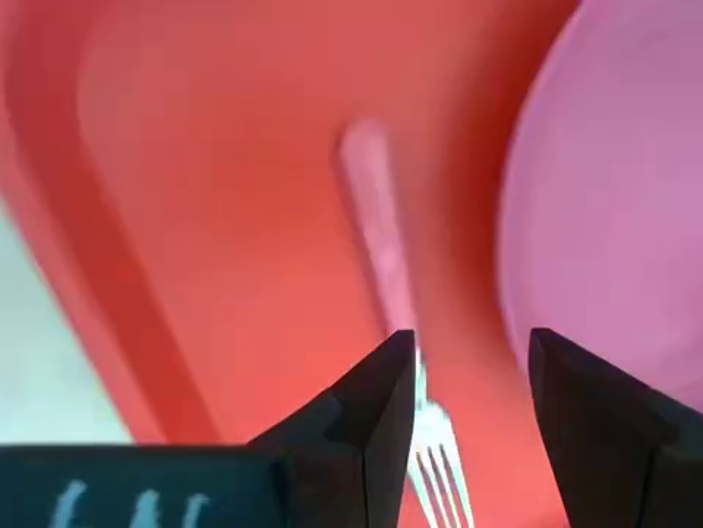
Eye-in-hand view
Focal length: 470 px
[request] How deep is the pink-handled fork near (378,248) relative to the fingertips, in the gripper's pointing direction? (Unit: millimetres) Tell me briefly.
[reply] The approach depth from the fingertips to the pink-handled fork near (378,248) is about 94 millimetres.
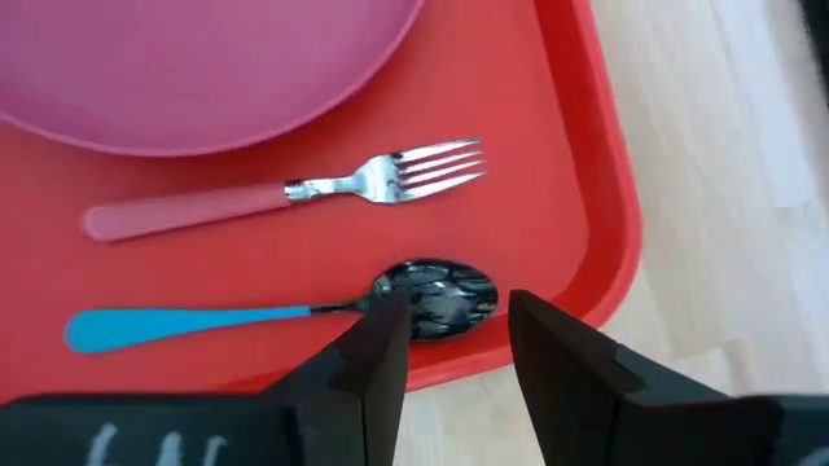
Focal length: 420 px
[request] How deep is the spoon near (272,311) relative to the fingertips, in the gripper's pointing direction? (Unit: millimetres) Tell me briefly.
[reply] The approach depth from the fingertips to the spoon near (272,311) is about 87 millimetres.
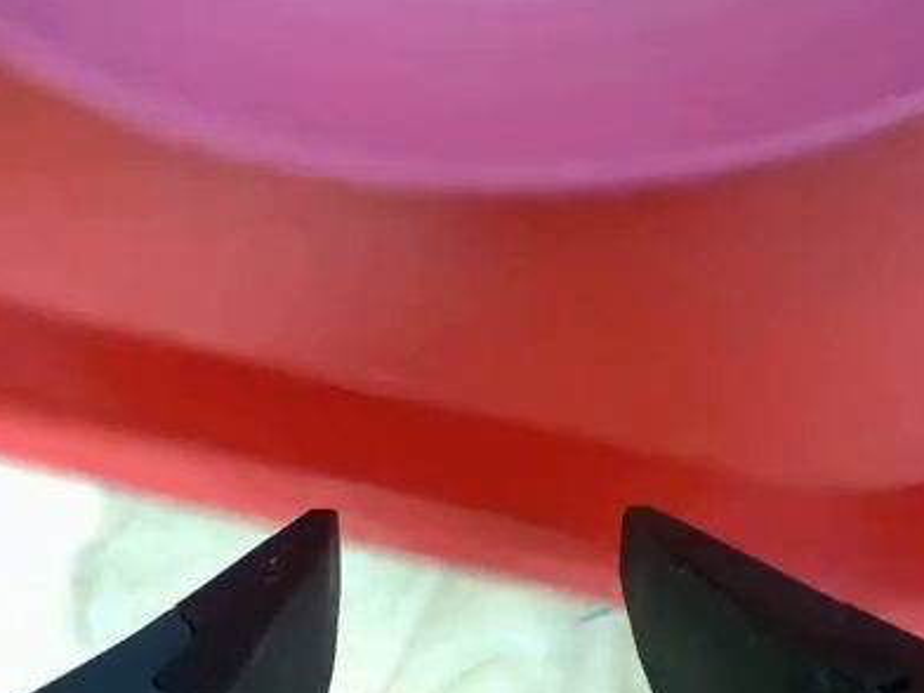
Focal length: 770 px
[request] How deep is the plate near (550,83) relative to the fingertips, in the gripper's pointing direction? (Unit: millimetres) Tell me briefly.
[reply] The approach depth from the fingertips to the plate near (550,83) is about 18 millimetres.
